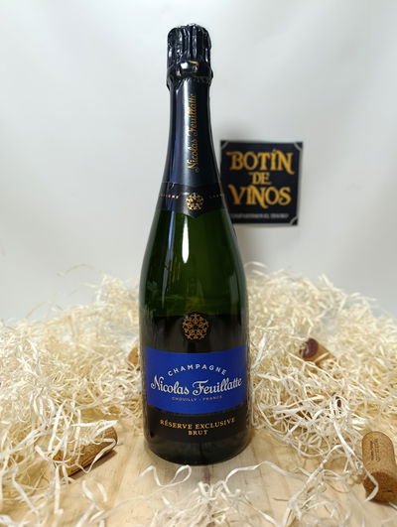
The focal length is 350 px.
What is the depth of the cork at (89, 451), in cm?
25.3
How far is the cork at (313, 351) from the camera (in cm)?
38.9
